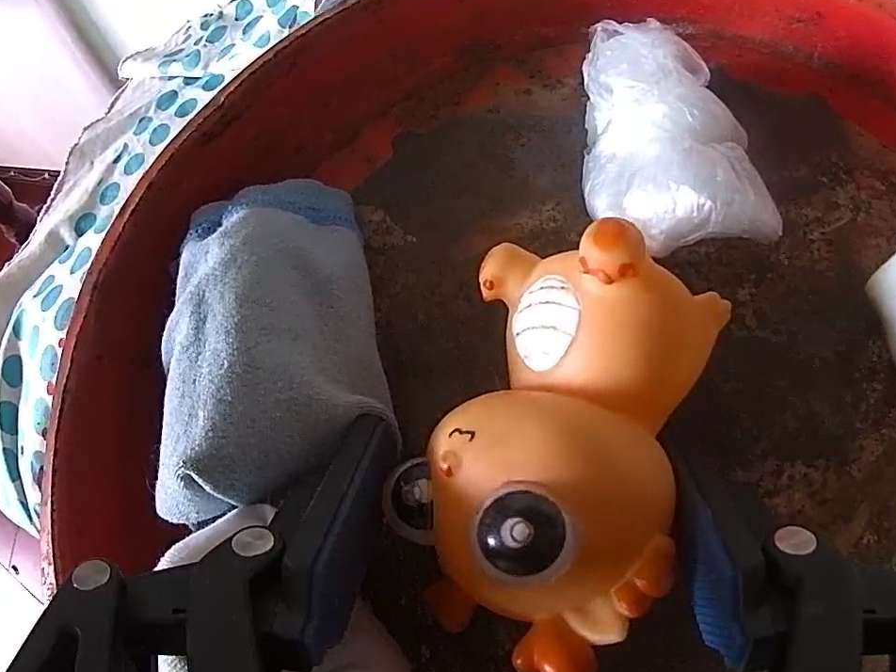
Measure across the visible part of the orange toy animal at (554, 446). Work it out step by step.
Physical size ≈ 4.2 cm
Endpoints: (440, 422), (671, 472)
Size in pixels = √((671 − 440)² + (472 − 422)²) = 236 px
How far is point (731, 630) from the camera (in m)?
0.065
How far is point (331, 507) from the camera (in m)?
0.084
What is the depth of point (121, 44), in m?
0.571
